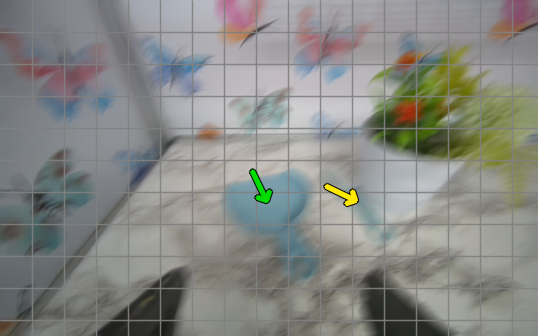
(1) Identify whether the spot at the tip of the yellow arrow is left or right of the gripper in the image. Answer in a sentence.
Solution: In this image, the spot at the tip of the yellow arrow sits on the gripper's right.
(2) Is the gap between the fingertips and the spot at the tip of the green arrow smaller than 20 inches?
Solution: Yes.
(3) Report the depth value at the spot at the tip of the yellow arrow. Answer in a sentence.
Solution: Seen from the camera, the spot at the tip of the yellow arrow lies at a depth of 12.4 inches.
